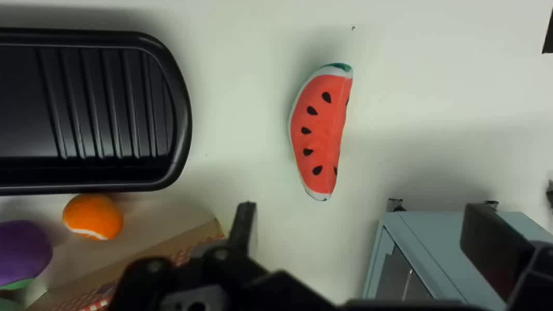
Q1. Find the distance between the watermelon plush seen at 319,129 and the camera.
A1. 37cm

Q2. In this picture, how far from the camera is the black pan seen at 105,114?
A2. 38cm

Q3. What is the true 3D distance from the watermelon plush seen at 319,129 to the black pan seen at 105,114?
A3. 21cm

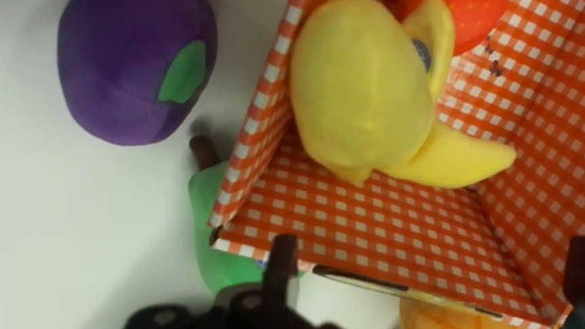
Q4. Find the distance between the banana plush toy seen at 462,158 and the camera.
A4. 22cm

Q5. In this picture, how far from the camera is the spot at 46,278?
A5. 33cm

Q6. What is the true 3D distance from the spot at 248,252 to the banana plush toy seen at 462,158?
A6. 10cm

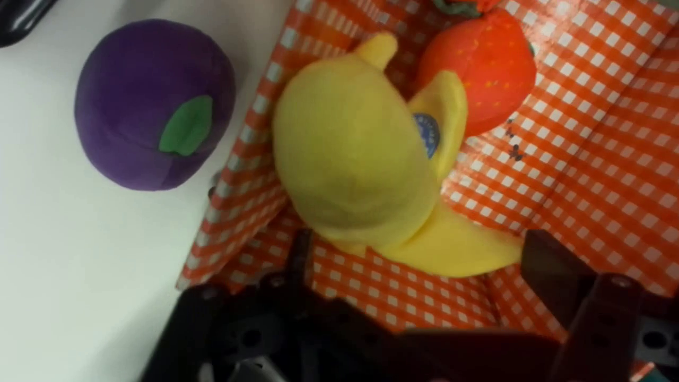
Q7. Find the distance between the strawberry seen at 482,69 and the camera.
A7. 15cm

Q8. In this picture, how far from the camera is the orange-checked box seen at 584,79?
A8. 20cm

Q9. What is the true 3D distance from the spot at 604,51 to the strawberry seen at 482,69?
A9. 9cm

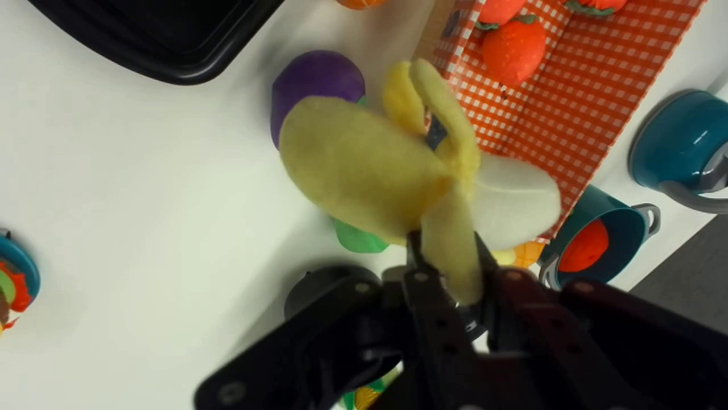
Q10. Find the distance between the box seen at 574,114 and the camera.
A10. 37cm

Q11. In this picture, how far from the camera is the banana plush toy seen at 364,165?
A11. 16cm

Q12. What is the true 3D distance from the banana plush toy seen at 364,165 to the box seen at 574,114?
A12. 29cm

